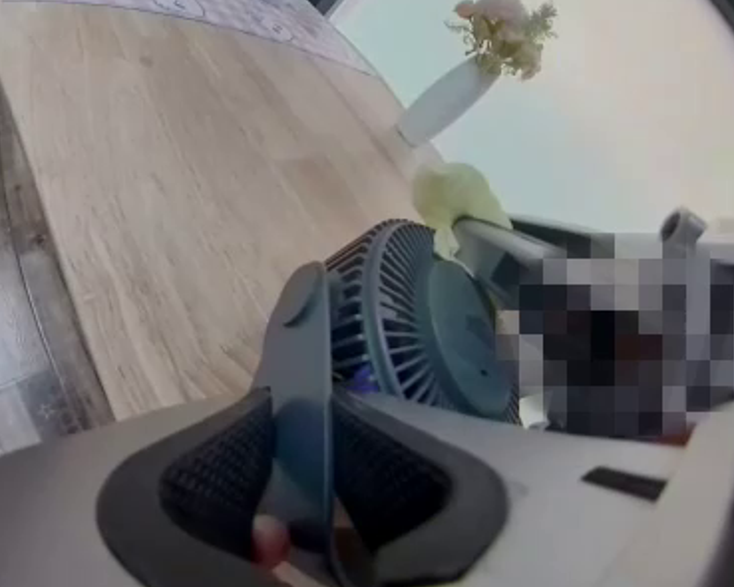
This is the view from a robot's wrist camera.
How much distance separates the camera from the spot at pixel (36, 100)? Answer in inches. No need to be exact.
4 inches.
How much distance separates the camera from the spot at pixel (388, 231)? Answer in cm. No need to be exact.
15 centimeters.
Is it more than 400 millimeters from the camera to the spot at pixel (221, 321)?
No.
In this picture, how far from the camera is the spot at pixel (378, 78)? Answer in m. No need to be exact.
0.62 meters.
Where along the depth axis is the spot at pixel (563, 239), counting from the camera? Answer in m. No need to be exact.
0.18 meters.
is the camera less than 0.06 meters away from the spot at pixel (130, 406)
No.
